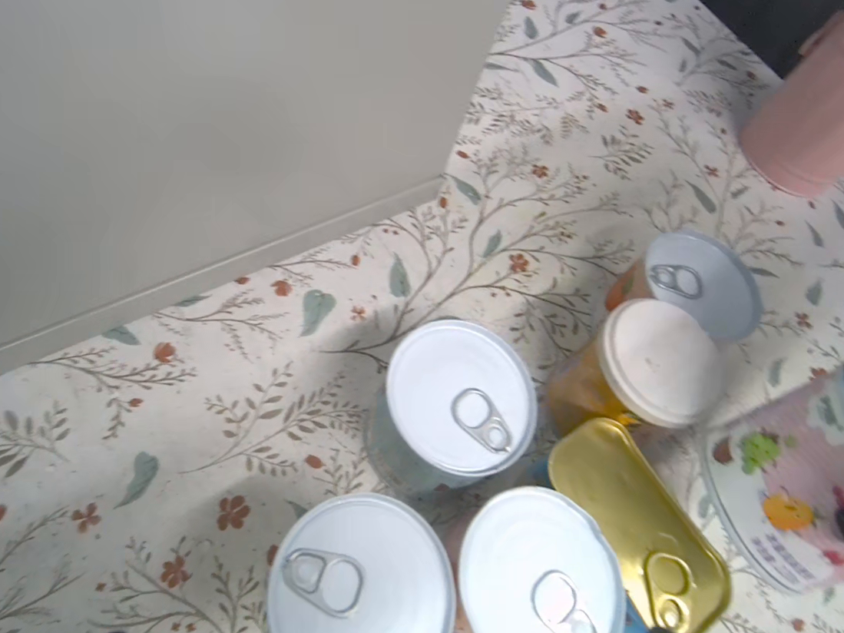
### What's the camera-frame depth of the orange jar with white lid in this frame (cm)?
Depth: 26 cm.

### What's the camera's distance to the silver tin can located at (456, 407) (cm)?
It's roughly 25 cm from the lens.

